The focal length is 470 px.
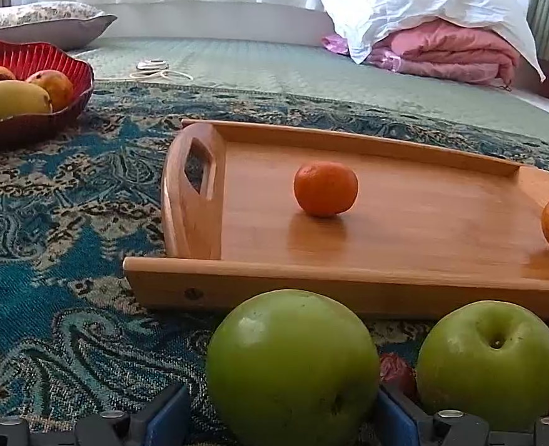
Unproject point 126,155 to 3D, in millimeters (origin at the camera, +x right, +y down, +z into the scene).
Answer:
(-123, -58, 376)

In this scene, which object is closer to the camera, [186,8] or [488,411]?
[488,411]

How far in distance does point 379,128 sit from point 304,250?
0.341 metres

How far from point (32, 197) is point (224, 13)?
4.971ft

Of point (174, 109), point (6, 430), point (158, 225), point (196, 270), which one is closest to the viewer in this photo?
point (6, 430)

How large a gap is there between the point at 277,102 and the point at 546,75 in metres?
1.537

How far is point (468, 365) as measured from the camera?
140 millimetres

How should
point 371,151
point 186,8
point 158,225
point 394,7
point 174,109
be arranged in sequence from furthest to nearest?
point 186,8
point 394,7
point 174,109
point 371,151
point 158,225

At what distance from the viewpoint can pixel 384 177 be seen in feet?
1.273

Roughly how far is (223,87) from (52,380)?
2.018ft

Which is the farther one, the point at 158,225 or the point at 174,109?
the point at 174,109

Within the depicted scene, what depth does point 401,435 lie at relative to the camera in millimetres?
103

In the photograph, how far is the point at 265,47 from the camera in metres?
1.514

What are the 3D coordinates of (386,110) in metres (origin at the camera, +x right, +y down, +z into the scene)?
(0.169, -0.175, 0.690)

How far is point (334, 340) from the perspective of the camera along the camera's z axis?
0.431ft

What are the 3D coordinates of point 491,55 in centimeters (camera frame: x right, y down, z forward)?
(71.1, -57.8, 136.7)

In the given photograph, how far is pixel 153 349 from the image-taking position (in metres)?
0.186

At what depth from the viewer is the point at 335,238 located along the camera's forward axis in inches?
11.05

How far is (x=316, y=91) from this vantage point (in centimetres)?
82.6

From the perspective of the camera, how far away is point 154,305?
20.6 cm

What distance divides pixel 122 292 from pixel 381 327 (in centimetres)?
12.8

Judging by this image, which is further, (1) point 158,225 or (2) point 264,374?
(1) point 158,225

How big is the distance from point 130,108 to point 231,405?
0.480 m
